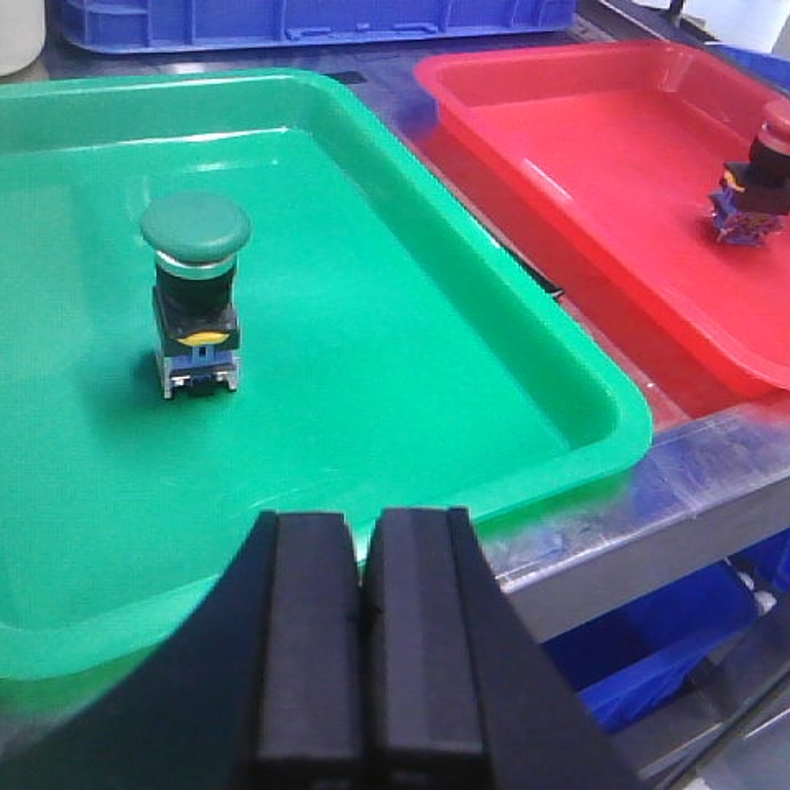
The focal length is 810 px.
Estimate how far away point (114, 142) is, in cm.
45.4
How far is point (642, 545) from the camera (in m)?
0.30
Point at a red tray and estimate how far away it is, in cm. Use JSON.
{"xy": [590, 148], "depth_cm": 54.0}
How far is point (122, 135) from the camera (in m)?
0.46
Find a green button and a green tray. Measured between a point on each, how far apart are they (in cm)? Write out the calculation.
Green button: at (195, 226), depth ≈ 28.2 cm
Green tray: at (78, 506), depth ≈ 27.9 cm
Difference in the image plane ≈ 10.4 cm
Depth difference = 28.2 − 27.9 = 0.3 cm
Straight-line distance = √(difference in the image plane² + depth difference²) = √(10.4² + 0.3²) = 10.4 cm
